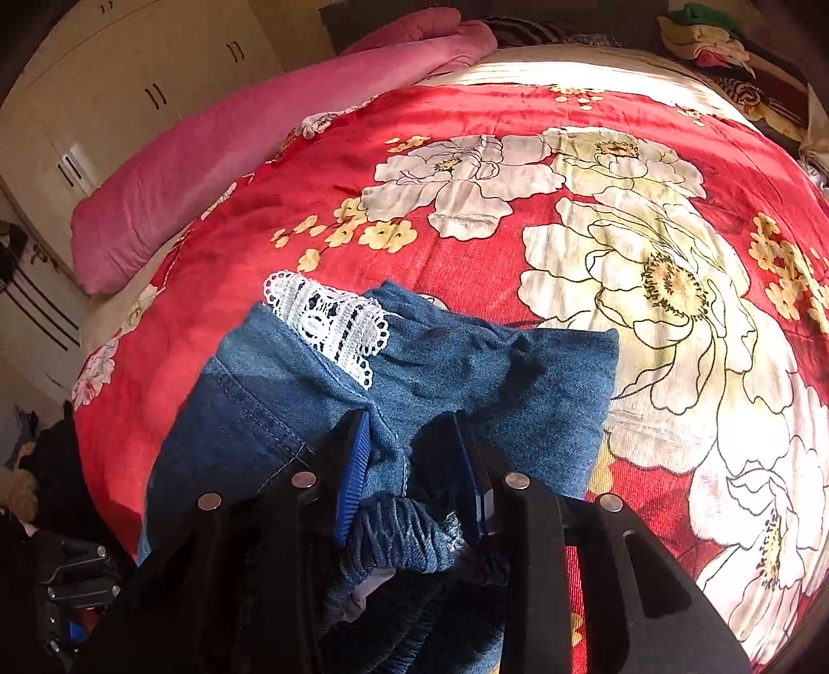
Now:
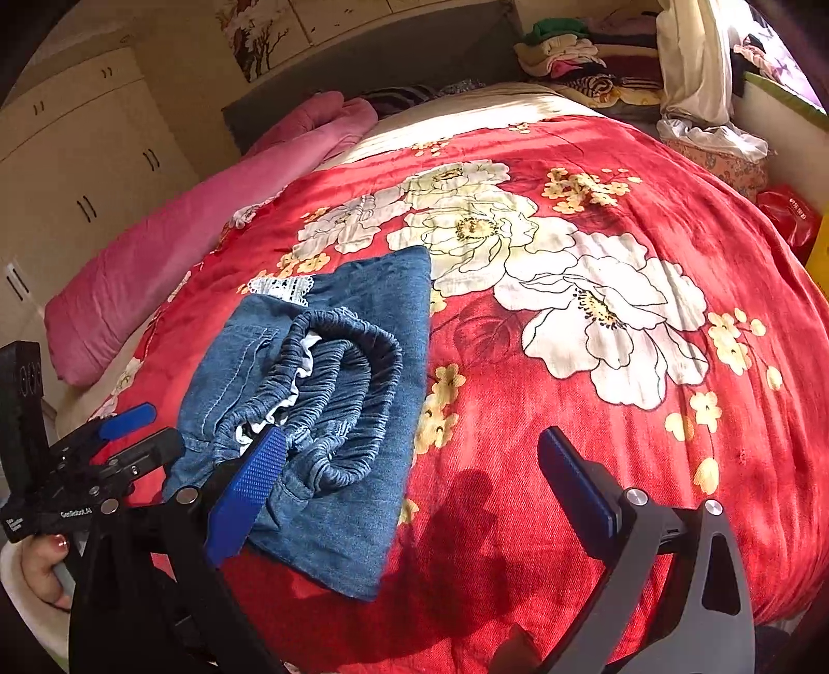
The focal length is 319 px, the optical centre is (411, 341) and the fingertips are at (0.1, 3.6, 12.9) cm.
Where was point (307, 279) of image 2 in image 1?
[377, 314]
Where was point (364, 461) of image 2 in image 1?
out of view
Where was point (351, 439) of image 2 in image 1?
out of view
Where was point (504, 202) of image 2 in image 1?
[708, 243]
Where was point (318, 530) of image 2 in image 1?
out of view
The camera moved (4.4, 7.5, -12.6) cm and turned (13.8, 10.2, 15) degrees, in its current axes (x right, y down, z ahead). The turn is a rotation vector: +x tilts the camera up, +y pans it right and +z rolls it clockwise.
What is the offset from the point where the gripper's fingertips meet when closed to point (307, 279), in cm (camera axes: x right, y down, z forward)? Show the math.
Match in image 1: (377, 314)
Lens distortion: small
Corrected for the turn = (377, 314) rotated by (-13.8, -10.2, -15) degrees = (322, 409)
Disparity in y = 409 - 279 = 130 px
Pixels from centre = 409 - 341 = 68 px
Depth = (focal length * move down - pixels from centre * move ahead) / disparity = (319 * 7.5 - 68 * (-12.6)) / 130 = (2392.5 - (-856.8)) / 130 = 3249.3 / 130 = 25.0 cm
Right of the camera: about -8.6 cm
Down from the camera: about -5.1 cm
Offset = (right, down, depth) - fingertips = (-8.6, -5.1, 25.0) - (0.1, 3.6, 12.9) = (-8.7, -8.7, 12.1) cm
Is that point where the fingertips would close? no
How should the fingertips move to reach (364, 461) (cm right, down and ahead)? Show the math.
Match in image 1: out of view, so can't triangulate
Depth by eye: about 14.3 cm
Right of the camera: about -2.2 cm
Down from the camera: about 5.7 cm
Offset = (right, down, depth) - fingertips = (-2.2, 5.7, 14.3) - (0.1, 3.6, 12.9) = (-2.3, 2.1, 1.4) cm
Is that point where the fingertips would close? no
